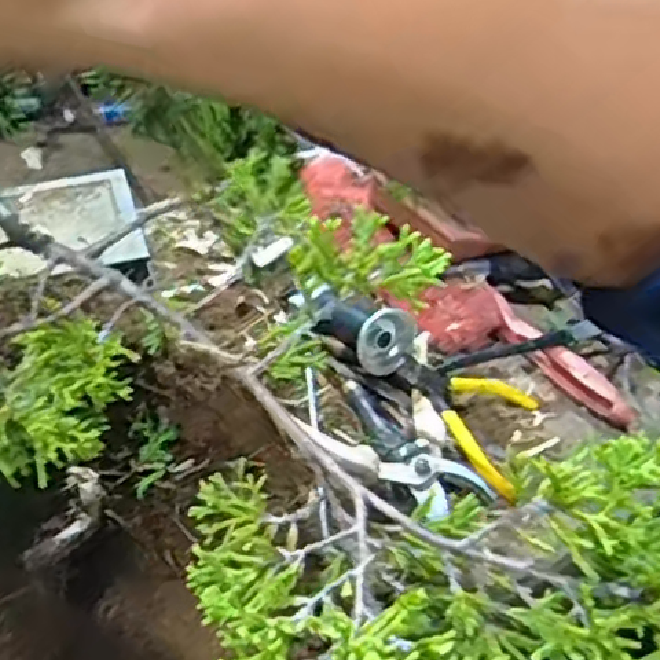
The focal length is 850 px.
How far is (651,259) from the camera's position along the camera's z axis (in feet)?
0.802

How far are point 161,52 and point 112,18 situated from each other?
0.044 ft

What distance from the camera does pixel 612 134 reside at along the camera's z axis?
226 mm

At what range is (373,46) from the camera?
203 millimetres

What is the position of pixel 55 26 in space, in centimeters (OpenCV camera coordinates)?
(-6.0, -6.6, 18.6)

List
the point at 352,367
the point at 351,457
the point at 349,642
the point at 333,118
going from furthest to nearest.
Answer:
the point at 352,367 > the point at 351,457 > the point at 333,118 > the point at 349,642

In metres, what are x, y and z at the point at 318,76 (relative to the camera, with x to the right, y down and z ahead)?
(-0.003, -0.059, 0.205)

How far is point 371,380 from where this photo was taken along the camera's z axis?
64.3cm

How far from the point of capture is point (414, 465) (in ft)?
1.848

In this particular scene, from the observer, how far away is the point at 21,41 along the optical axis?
185 mm

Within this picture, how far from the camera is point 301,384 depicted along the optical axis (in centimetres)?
63.5

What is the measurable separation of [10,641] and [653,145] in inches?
12.37

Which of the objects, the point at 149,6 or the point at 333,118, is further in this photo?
the point at 333,118

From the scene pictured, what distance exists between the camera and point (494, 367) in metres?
0.685

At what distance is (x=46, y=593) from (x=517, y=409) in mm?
406

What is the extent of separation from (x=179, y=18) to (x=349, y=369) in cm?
47.2

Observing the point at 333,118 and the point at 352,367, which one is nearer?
the point at 333,118

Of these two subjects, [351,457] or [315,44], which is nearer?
[315,44]

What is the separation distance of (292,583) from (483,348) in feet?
1.758

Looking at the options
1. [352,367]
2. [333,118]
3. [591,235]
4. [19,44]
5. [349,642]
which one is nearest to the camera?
[349,642]

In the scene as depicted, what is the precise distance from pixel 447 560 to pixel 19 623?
10.76 inches

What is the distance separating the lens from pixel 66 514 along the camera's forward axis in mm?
345

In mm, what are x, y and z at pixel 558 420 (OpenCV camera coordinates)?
(168, 69, 646)
